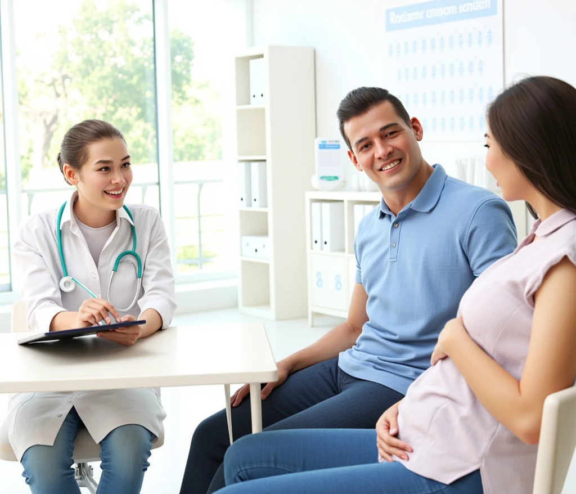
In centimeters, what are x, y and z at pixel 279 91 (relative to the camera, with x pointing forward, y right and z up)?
(515, -6, 104)

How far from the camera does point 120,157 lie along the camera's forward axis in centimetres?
212

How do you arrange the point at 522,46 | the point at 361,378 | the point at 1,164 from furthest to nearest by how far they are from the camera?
the point at 1,164
the point at 522,46
the point at 361,378

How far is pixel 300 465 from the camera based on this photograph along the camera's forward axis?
1434 millimetres

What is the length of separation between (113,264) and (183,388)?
1769 millimetres

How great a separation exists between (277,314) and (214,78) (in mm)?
1906

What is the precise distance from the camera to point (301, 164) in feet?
17.4

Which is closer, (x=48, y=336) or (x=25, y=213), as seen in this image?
(x=48, y=336)

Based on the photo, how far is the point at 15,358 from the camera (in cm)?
161

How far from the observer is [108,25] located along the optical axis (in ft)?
17.6

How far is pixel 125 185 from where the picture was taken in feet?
6.87

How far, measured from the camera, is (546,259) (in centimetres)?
116

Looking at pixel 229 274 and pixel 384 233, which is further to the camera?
pixel 229 274

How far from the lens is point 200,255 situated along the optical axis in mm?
5910

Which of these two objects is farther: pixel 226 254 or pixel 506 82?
pixel 226 254

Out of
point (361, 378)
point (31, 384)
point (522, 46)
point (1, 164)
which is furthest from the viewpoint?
point (1, 164)

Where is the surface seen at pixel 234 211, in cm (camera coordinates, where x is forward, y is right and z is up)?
(592, -41, 27)

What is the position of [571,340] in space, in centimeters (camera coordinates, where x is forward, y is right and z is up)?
(111, 41, -13)

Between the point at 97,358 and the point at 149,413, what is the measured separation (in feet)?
1.03

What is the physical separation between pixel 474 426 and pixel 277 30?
15.7 ft

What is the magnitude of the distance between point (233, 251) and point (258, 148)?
37.2 inches

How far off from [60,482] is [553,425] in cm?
113

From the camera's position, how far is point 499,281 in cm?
122
